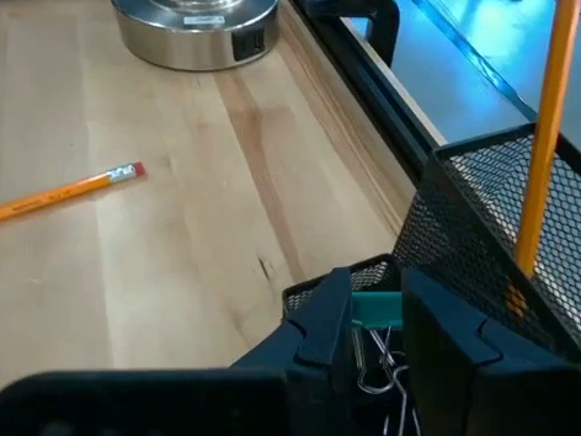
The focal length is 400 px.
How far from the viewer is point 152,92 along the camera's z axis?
0.294 m

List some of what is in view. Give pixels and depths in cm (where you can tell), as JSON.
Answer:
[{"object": "binder clip", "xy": [372, 310], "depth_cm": 10.5}, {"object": "organizer", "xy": [579, 261]}]

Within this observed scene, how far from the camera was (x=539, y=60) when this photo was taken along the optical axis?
1.888 m

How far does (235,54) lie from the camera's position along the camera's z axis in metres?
0.306

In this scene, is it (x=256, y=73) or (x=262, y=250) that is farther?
(x=256, y=73)

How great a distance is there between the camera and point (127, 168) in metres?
0.248

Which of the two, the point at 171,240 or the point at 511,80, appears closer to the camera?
the point at 171,240

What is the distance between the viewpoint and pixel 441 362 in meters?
0.068

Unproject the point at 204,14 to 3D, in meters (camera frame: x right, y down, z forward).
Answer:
(-0.061, -0.148, 0.297)

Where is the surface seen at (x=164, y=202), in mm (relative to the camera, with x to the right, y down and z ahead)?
(-70, -9, 236)

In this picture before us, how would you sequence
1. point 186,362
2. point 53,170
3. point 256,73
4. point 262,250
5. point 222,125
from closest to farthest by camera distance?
point 186,362 < point 262,250 < point 53,170 < point 222,125 < point 256,73

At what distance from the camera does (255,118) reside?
0.282 metres

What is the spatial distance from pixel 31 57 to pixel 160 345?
250mm

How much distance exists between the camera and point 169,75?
1.006 ft

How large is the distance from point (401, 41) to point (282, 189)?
6.478 ft

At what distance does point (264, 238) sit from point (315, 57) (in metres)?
0.183

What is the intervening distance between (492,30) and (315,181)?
2.341 meters

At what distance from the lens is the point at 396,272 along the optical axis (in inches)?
6.76
